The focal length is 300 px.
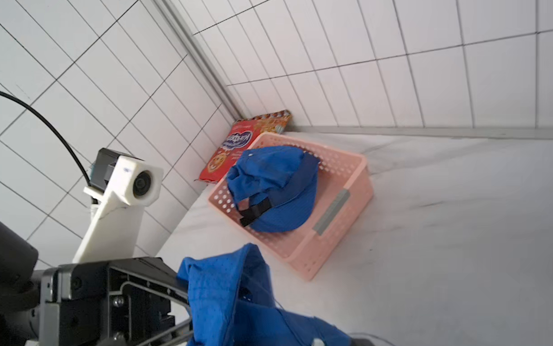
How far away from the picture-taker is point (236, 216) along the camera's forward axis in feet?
2.228

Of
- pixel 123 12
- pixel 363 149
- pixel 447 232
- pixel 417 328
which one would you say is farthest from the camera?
pixel 123 12

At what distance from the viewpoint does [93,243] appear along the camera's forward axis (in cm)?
20.5

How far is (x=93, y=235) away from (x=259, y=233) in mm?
447

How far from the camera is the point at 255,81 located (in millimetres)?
814

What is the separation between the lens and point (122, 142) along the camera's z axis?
2.353 feet

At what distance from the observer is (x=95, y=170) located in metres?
0.218

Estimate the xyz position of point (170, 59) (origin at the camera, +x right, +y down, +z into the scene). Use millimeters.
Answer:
(-292, -285, 794)

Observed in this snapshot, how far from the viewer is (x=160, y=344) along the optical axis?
19.0 cm

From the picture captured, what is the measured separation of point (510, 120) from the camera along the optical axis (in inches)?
21.18

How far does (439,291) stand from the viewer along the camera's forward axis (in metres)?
0.420

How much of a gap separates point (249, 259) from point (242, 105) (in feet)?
2.641

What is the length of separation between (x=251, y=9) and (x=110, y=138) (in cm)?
43.2

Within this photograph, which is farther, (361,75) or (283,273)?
(361,75)

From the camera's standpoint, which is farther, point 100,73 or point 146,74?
point 146,74

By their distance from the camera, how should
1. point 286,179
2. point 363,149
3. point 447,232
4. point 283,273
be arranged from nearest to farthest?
point 447,232 → point 283,273 → point 286,179 → point 363,149

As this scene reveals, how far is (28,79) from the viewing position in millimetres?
567

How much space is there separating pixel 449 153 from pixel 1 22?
0.857 meters

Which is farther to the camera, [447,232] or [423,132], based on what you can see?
[423,132]

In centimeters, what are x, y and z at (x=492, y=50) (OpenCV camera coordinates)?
(29.7, -15.9, 47.6)

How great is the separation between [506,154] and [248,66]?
55.1 centimetres

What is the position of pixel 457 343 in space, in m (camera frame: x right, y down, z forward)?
(0.205, 0.184, 0.377)

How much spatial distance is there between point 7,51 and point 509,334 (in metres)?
0.897
